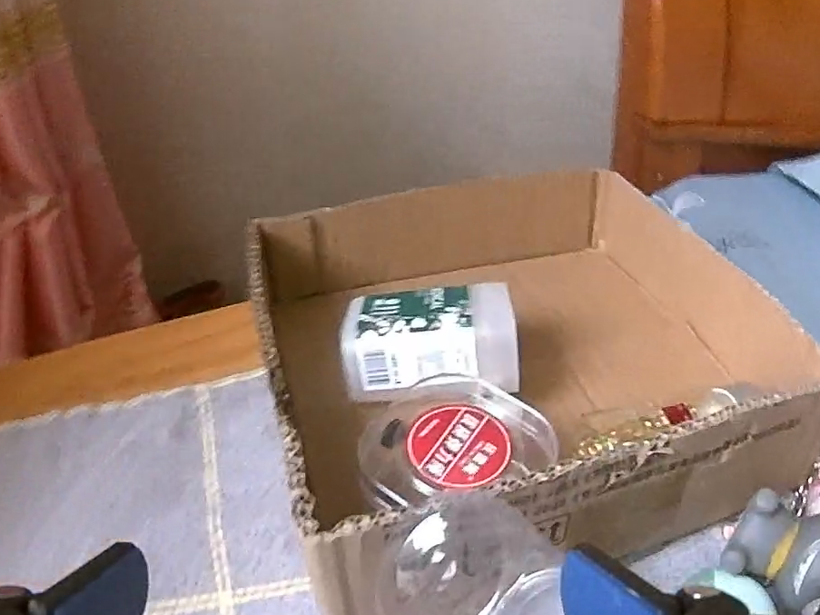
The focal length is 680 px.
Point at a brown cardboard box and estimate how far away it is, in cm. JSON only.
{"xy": [627, 308], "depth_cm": 40.4}
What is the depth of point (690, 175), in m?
0.792
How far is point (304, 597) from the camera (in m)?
0.284
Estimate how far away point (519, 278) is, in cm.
44.1
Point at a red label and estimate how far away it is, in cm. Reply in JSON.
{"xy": [455, 442], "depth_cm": 27.2}
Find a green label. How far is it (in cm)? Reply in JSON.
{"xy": [410, 312], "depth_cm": 32.7}
